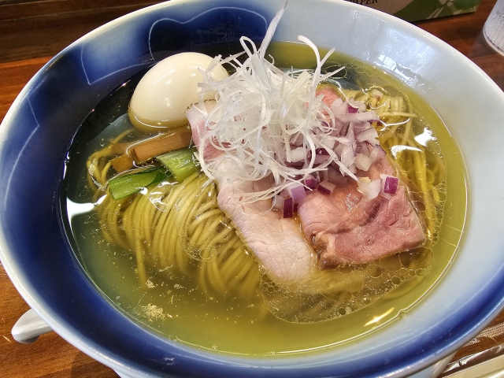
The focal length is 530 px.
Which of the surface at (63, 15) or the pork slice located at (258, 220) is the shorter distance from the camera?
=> pork slice located at (258, 220)
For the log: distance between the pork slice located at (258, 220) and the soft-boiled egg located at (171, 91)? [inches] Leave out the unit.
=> 3.2
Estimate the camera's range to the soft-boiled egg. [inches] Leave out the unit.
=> 10.3
